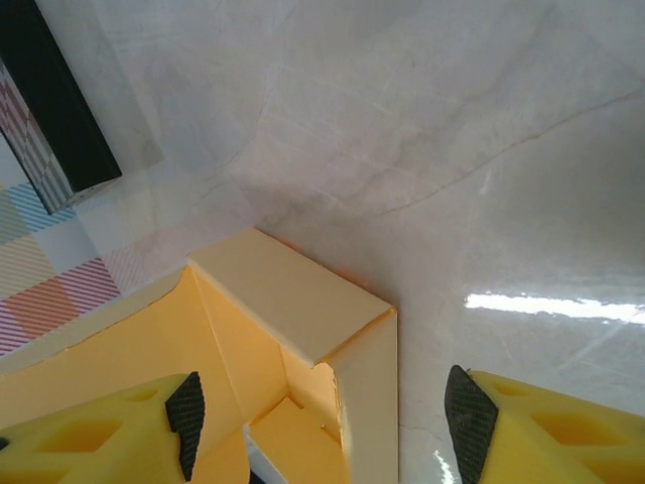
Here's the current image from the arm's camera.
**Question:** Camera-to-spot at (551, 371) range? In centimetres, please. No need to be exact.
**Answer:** 12 centimeters

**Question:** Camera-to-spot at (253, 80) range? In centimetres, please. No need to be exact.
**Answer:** 17 centimeters

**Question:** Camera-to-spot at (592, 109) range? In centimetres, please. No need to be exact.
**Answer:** 8 centimeters

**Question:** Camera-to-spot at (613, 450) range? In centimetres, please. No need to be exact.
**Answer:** 6 centimeters

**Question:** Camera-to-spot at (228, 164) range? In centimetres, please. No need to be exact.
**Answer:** 21 centimeters

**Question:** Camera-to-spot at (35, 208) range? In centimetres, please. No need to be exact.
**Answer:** 72 centimeters

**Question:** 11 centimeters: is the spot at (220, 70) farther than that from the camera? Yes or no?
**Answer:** yes

